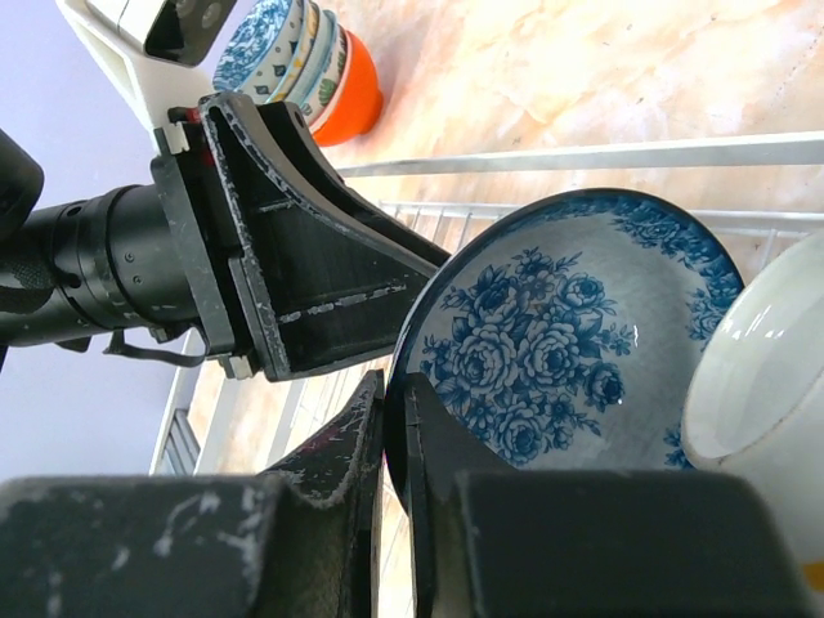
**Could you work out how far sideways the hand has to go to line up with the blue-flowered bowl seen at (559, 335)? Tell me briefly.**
Close to 5.2 cm right.

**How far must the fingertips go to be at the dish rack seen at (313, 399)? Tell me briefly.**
approx 35.3 cm

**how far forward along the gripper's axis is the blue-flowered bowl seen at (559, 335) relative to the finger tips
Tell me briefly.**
It's 2.0 cm.

